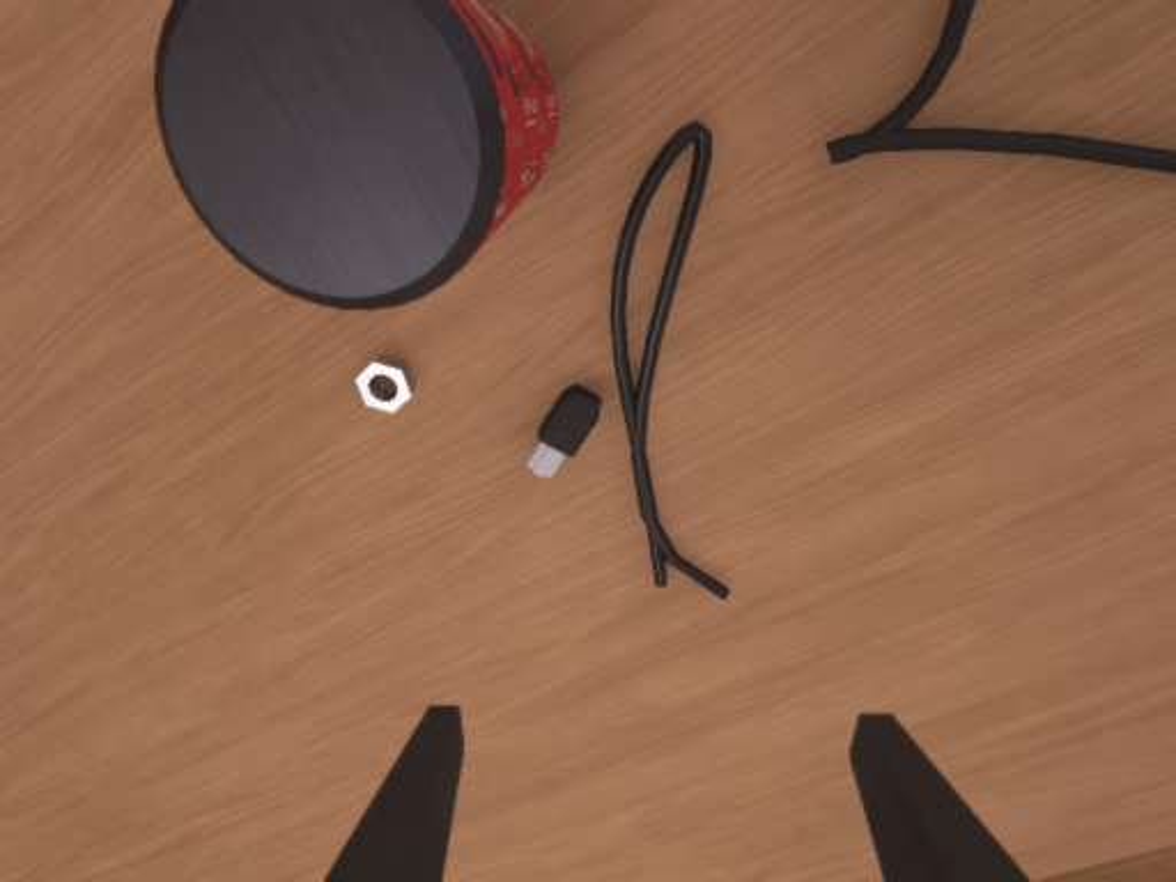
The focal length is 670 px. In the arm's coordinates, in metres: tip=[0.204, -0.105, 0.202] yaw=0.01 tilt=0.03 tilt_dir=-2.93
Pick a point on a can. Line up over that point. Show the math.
Can: pixel (352, 136)
Spot straight below the gripper: (639, 364)
Error right in the picture ~ -0.058 m
Error up in the picture ~ 0.091 m
Picture right, in the arm's axes = (cos(yaw), sin(yaw)) = (cos(0.01), sin(0.01)) = (1.000, 0.010)
Picture up, in the arm's axes = (-sin(yaw), cos(yaw)) = (-0.010, 1.000)
Move = error right * picture right + error up * picture up = -0.058 * (1.000, 0.010) + 0.091 * (-0.010, 1.000) = (-0.059, 0.090) m
Goal = tip + move = (0.204, -0.105) + (-0.059, 0.090) = (0.145, -0.015) m
Length of the move = sqrt((-0.059)**2 + 0.090**2) = 0.108 m
Lined up to begin with (within 0.02 m)? 0.108 >= 0.02, so no
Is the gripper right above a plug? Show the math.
Plug: pixel (566, 428)
Spot straight below the gripper: (639, 364)
Error right in the picture ~ -0.029 m
Error up in the picture ~ -0.024 m
Picture right, in the arm's axes = (cos(yaw), sin(yaw)) = (cos(0.01), sin(0.01)) = (1.000, 0.010)
Picture up, in the arm's axes = (-sin(yaw), cos(yaw)) = (-0.010, 1.000)
Move = error right * picture right + error up * picture up = -0.029 * (1.000, 0.010) + (-0.024) * (-0.010, 1.000) = (-0.029, -0.024) m
Goal = tip + move = (0.204, -0.105) + (-0.029, -0.024) = (0.175, -0.129) m
Length of the move = sqrt((-0.029)**2 + (-0.024)**2) = 0.038 m
Lined up (within 0.02 m)? 0.038 >= 0.02, so no
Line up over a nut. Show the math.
Nut: pixel (382, 396)
Spot straight below the gripper: (639, 364)
Error right in the picture ~ -0.105 m
Error up in the picture ~ -0.015 m
Picture right, in the arm's axes = (cos(yaw), sin(yaw)) = (cos(0.01), sin(0.01)) = (1.000, 0.010)
Picture up, in the arm's axes = (-sin(yaw), cos(yaw)) = (-0.010, 1.000)
Move = error right * picture right + error up * picture up = -0.105 * (1.000, 0.010) + (-0.015) * (-0.010, 1.000) = (-0.105, -0.016) m
Goal = tip + move = (0.204, -0.105) + (-0.105, -0.016) = (0.099, -0.121) m
Length of the move = sqrt((-0.105)**2 + (-0.016)**2) = 0.106 m
Lined up to begin with (within 0.02 m)? 0.106 >= 0.02, so no
